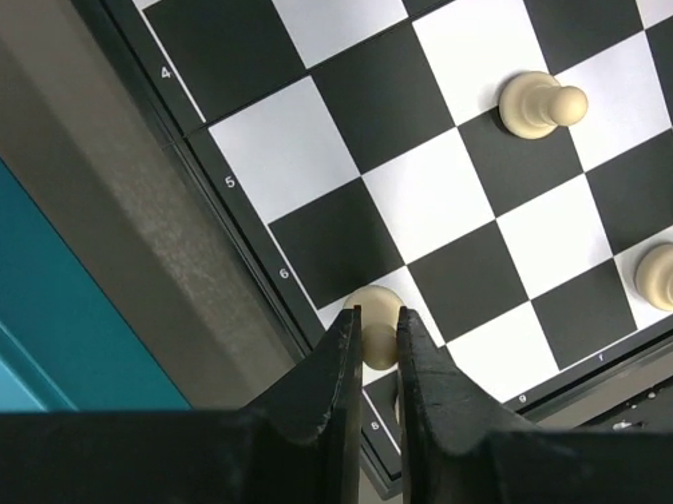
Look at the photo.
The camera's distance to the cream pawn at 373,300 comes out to 16.2 centimetres.
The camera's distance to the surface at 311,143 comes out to 16.9 centimetres.
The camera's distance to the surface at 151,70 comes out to 16.0 centimetres.
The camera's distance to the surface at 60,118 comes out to 18.2 centimetres.
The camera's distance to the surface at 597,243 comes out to 18.5 centimetres.
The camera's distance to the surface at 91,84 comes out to 18.0 centimetres.
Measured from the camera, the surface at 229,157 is 16.9 centimetres away.
